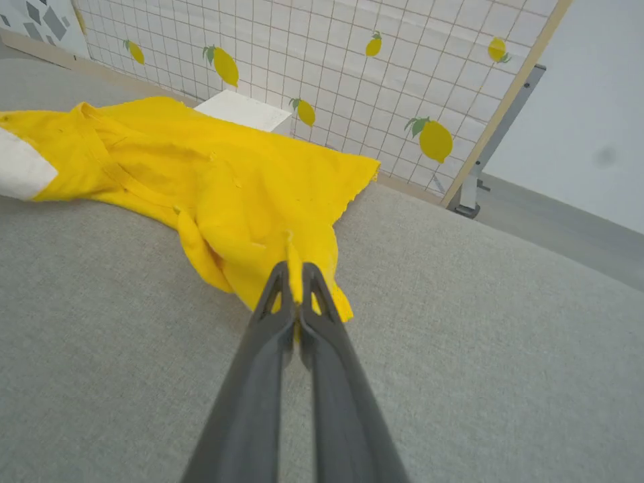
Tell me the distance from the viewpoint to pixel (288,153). 0.347 meters
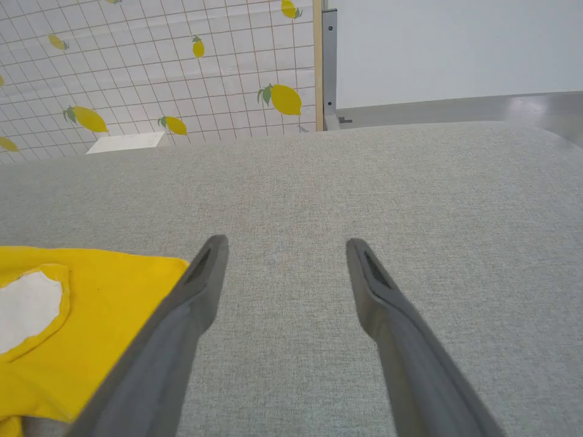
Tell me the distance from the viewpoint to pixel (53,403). 0.159 meters
